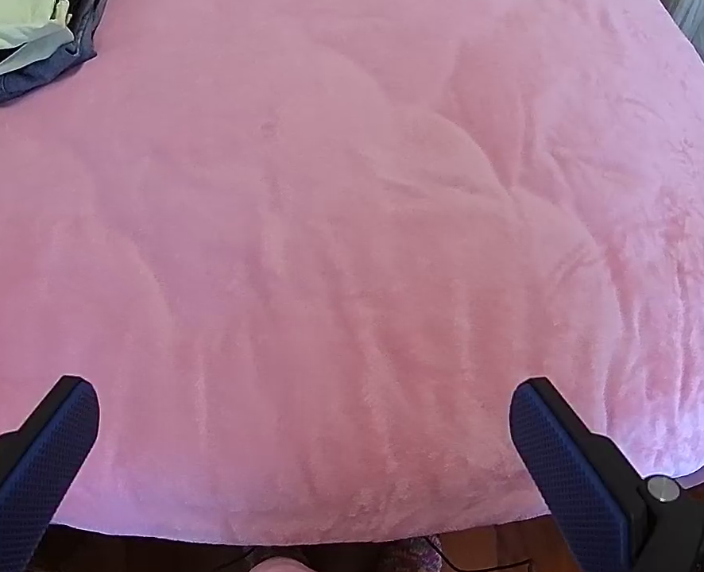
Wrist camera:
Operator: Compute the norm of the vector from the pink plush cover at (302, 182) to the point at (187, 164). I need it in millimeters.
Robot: It comes to 137 mm.
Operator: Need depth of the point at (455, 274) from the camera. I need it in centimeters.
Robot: Roughly 49.3 cm.
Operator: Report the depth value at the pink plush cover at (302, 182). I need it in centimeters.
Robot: Roughly 52.2 cm.
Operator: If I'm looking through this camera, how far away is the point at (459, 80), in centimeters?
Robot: I'd say 58.6 cm.
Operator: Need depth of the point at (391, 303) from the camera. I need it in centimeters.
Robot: 47.9 cm or so.
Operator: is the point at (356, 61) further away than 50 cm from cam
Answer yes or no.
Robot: Yes
